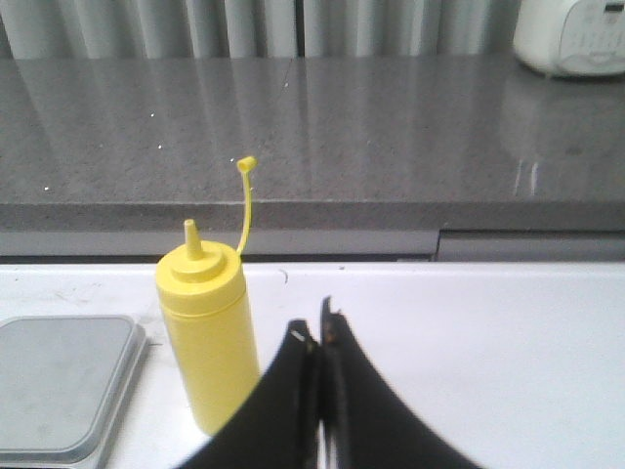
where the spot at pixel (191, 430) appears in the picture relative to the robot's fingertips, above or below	below
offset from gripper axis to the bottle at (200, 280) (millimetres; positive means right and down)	(-78, 79)
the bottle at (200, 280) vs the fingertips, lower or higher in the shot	higher
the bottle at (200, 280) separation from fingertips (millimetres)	220
